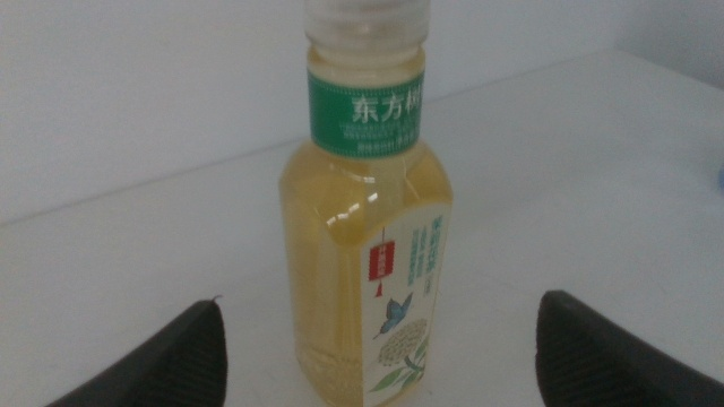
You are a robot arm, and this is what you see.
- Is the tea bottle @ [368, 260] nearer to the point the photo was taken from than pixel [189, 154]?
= yes
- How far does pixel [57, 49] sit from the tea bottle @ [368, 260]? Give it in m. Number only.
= 0.272
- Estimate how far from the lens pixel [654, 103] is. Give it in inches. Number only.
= 20.5
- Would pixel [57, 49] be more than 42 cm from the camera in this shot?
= no
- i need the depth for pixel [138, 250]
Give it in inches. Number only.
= 13.5
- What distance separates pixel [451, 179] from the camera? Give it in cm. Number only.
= 41.0
